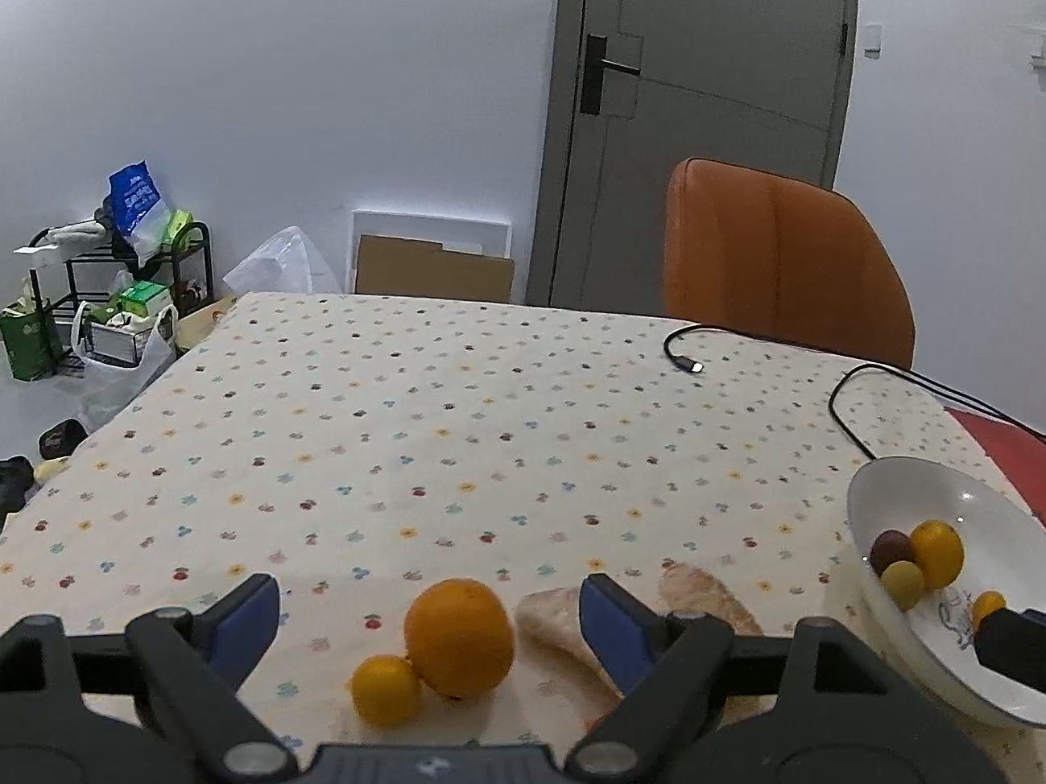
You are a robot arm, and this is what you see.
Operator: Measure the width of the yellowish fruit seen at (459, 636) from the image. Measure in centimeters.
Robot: ~3.7 centimeters.
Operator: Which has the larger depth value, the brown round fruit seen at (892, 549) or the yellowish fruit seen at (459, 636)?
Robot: The brown round fruit.
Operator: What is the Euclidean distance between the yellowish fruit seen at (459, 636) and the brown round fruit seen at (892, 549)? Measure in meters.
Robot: ~0.240 meters.
